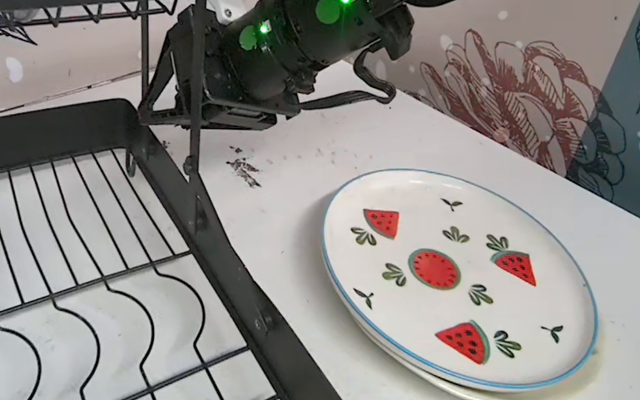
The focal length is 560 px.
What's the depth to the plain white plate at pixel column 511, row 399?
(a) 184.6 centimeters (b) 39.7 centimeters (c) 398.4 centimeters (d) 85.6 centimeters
b
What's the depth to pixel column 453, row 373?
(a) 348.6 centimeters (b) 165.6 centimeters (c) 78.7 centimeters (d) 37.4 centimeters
d
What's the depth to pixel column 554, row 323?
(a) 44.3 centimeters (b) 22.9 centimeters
a
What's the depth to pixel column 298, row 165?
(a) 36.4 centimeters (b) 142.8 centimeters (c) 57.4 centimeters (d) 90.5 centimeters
c
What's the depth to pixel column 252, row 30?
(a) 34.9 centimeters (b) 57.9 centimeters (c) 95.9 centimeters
a
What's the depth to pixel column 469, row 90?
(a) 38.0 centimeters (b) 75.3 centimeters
b
